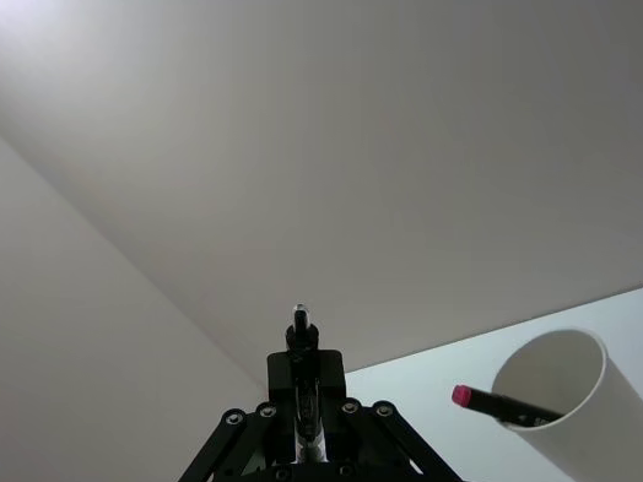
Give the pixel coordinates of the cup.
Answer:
(578, 399)

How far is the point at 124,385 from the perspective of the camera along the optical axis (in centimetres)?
88.7

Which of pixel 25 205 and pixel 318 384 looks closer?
pixel 318 384

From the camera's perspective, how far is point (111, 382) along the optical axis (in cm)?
87.6

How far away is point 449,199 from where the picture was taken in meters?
0.55

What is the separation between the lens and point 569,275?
0.55 m

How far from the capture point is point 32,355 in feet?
2.68

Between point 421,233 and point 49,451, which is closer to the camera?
point 421,233

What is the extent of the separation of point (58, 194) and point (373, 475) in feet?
3.23

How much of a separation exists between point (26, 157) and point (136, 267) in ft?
1.05

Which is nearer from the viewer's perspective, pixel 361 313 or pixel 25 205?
pixel 361 313

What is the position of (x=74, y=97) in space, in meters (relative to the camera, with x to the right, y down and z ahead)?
(-0.395, -0.229, 0.737)

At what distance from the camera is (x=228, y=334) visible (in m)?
1.03

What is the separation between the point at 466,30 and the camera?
0.43 m

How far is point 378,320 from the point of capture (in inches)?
29.49

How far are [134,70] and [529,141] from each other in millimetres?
507

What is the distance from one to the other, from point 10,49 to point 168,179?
1.091 ft

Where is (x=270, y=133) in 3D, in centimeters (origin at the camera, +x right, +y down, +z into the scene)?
(-6.5, -13.8, 60.8)
